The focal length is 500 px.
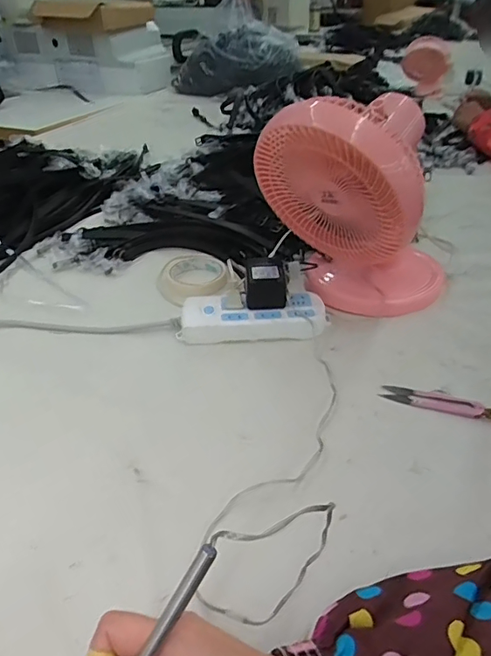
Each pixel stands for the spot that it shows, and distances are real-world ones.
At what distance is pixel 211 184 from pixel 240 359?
1.574 feet

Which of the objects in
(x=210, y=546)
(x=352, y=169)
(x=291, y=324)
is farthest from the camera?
(x=291, y=324)

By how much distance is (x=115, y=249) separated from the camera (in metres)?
0.81

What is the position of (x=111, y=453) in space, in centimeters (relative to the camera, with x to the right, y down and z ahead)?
(-13.2, 12.3, 49.3)

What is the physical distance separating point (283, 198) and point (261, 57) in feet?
4.16

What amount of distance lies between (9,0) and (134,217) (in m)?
1.56

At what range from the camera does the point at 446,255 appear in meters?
0.78

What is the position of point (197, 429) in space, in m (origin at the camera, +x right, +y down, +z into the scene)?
(-0.050, 0.104, 0.519)

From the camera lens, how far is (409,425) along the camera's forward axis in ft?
1.62

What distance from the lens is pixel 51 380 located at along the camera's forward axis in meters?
0.57

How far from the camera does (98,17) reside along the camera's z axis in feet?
5.57

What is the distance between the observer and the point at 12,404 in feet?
1.80

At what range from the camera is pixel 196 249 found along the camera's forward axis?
0.83 meters

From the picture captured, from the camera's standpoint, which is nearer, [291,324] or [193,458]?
[193,458]

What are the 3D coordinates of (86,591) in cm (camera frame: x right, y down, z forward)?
(-12.1, 20.0, 38.2)

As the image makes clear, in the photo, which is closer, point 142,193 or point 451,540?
point 451,540

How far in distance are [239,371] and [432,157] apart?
34.63 inches

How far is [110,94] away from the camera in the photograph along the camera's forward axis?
1.93 meters

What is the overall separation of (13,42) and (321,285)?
1924 millimetres

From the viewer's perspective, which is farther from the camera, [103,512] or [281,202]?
[281,202]

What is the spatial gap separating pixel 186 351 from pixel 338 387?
189 millimetres

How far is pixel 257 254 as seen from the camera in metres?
0.80

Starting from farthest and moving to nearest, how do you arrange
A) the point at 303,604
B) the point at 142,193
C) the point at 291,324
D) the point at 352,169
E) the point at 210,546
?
the point at 142,193 → the point at 291,324 → the point at 352,169 → the point at 303,604 → the point at 210,546
